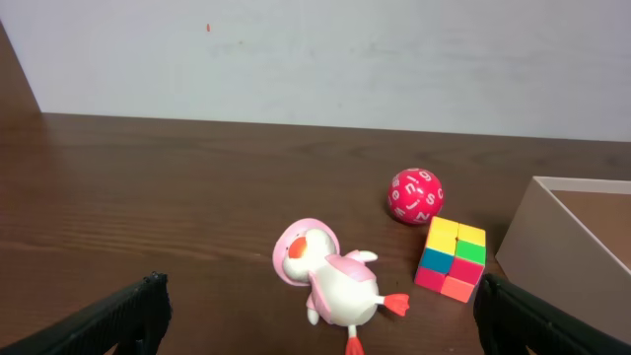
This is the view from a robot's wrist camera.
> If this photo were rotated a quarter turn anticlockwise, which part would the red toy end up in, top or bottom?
top
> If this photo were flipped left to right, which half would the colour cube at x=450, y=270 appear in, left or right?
left
